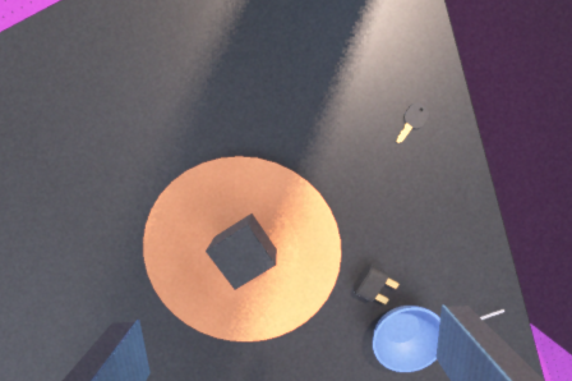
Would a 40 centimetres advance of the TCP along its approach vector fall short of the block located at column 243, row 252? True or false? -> False.
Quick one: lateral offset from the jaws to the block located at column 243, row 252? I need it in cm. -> left by 4.3
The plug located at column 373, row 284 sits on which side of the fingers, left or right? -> right
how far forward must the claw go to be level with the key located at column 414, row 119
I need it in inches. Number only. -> 10.7
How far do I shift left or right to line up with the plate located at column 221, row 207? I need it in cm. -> left by 7.0
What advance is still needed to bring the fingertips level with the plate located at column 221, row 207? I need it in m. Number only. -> 0.269
